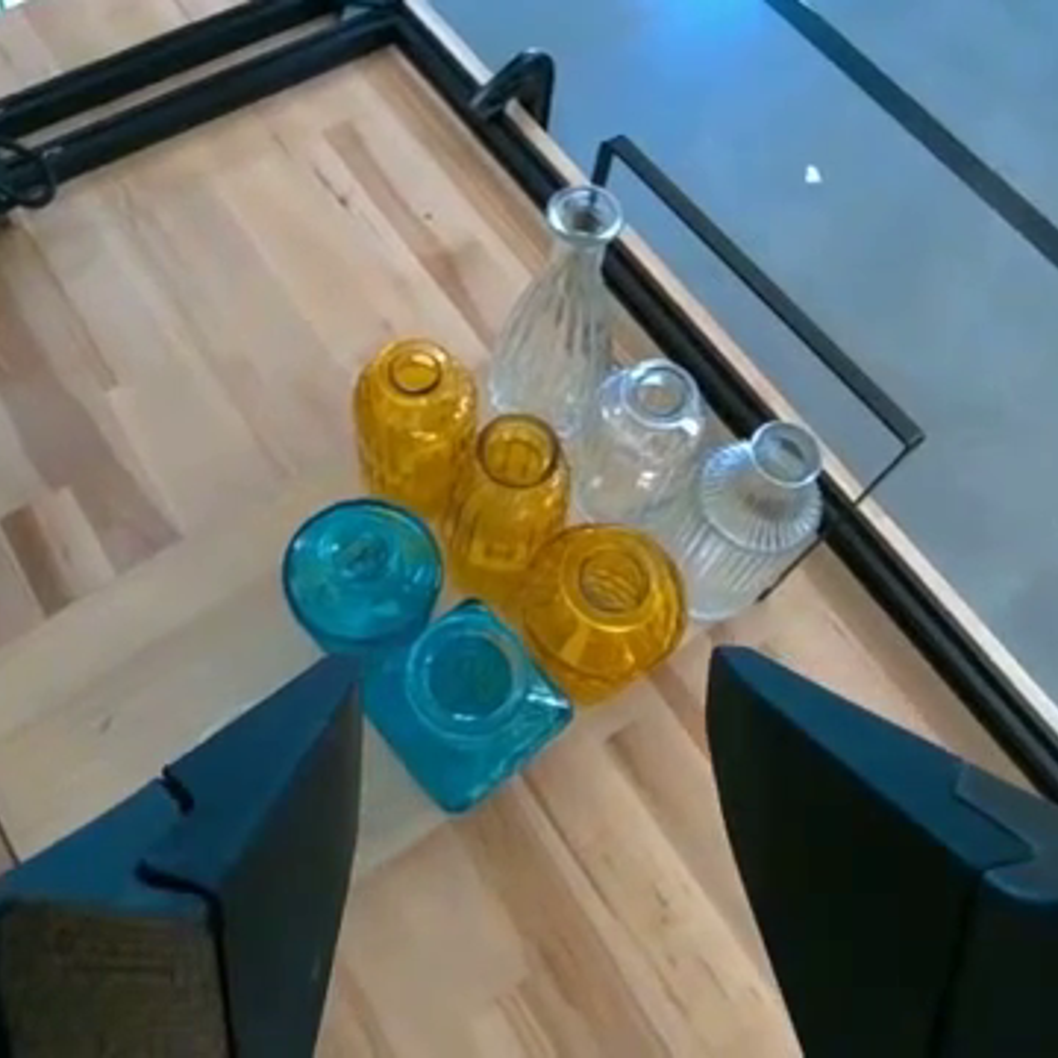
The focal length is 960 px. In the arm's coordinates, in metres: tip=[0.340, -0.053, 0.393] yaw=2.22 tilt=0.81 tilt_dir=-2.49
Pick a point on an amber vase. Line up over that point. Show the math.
Amber vase: pixel (509, 483)
Where the gripper would land: (472, 926)
Gap right in the image ≈ 0.015 m
Gap up in the image ≈ 0.165 m
Image right, in the arm's axes = (cos(yaw), sin(yaw)) = (cos(2.22), sin(2.22)) = (-0.605, 0.797)
Image up, in the arm's axes = (-sin(yaw), cos(yaw)) = (-0.797, -0.605)
Move = gap right × image right + gap up × image up = 0.015 × (-0.605, 0.797) + 0.165 × (-0.797, -0.605) = (-0.141, -0.088) m
Goal = tip + move = (0.340, -0.053) + (-0.141, -0.088) = (0.199, -0.141) m
Length of the move = √((-0.141)² + (-0.088)²) = 0.166 m
Lined up to begin with (within 0.02 m)? 0.166 ≥ 0.02, so no
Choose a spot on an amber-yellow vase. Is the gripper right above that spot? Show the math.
Amber-yellow vase: pixel (601, 618)
Where the gripper would land: (472, 926)
Gap right in the image ≈ 0.051 m
Gap up in the image ≈ 0.109 m
Image right, in the arm's axes = (cos(yaw), sin(yaw)) = (cos(2.22), sin(2.22)) = (-0.605, 0.797)
Image up, in the arm's axes = (-sin(yaw), cos(yaw)) = (-0.797, -0.605)
Move = gap right × image right + gap up × image up = 0.051 × (-0.605, 0.797) + 0.109 × (-0.797, -0.605) = (-0.118, -0.025) m
Goal = tip + move = (0.340, -0.053) + (-0.118, -0.025) = (0.222, -0.078) m
Length of the move = √((-0.118)² + (-0.025)²) = 0.121 m
Lined up (within 0.02 m)? 0.121 ≥ 0.02, so no
